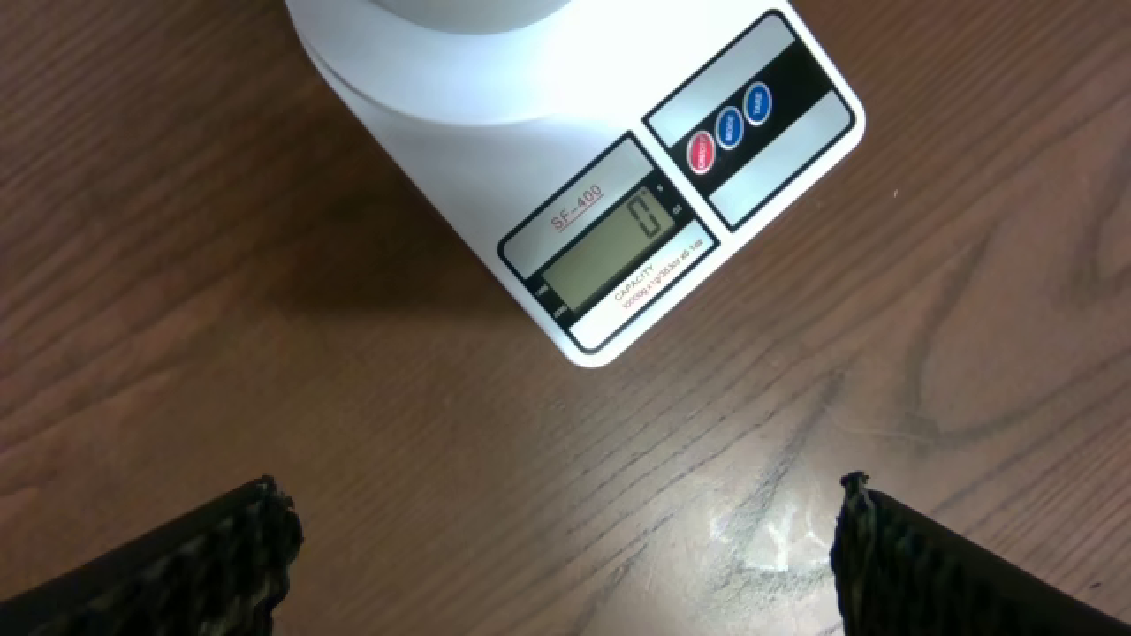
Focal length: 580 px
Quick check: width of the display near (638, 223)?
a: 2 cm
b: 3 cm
a
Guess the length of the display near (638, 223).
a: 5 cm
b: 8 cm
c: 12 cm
a
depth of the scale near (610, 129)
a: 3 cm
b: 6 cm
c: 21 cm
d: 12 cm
c
